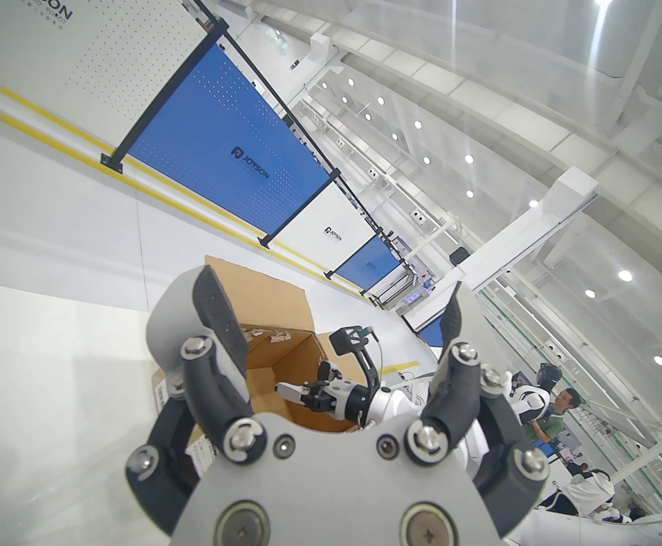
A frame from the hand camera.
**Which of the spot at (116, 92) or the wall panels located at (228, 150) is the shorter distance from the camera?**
the spot at (116, 92)

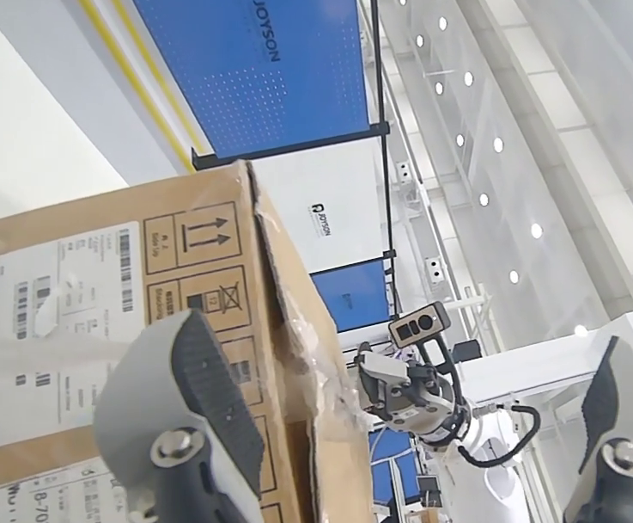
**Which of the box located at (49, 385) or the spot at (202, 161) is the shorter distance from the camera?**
the box located at (49, 385)

